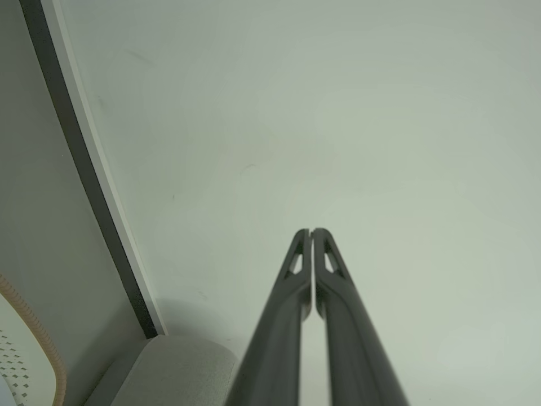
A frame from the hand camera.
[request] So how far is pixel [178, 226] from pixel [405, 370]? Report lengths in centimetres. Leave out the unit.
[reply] 81.9
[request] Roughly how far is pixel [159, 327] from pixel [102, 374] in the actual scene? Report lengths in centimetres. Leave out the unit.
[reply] 17.7
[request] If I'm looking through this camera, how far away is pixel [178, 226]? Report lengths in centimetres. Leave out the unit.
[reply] 67.8
